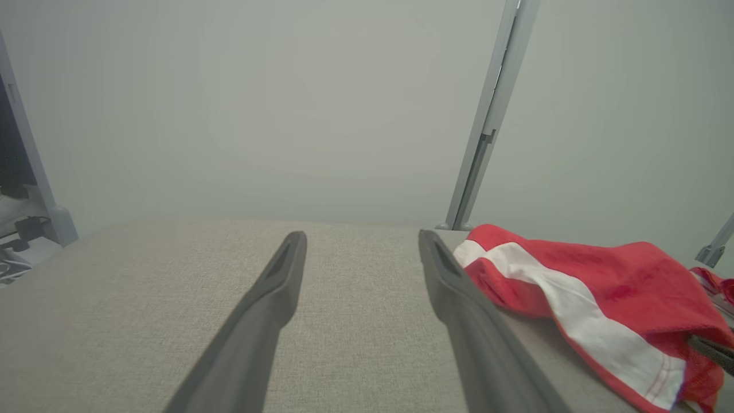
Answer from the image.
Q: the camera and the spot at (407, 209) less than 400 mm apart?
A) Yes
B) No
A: B
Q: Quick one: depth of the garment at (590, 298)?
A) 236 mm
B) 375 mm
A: A
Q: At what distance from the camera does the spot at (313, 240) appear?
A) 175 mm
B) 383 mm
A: B
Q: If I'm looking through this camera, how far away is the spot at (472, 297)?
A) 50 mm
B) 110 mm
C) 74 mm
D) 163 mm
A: C
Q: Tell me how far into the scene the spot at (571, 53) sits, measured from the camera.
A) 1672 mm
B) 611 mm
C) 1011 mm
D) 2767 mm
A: B
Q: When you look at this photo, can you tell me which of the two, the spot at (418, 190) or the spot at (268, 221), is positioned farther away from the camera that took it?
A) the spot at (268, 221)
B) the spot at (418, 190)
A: B
